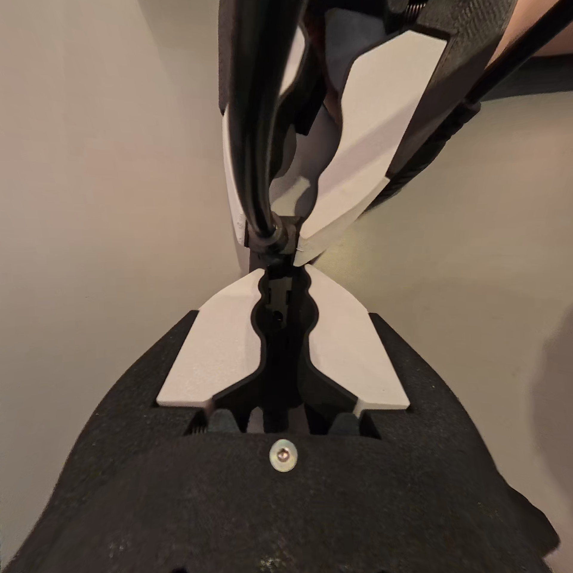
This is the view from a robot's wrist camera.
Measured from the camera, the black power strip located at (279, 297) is 13.1 cm away.
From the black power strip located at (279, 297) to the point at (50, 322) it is 17.3 cm.
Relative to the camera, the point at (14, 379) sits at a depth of 17.4 cm.
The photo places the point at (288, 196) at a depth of 17.4 cm.
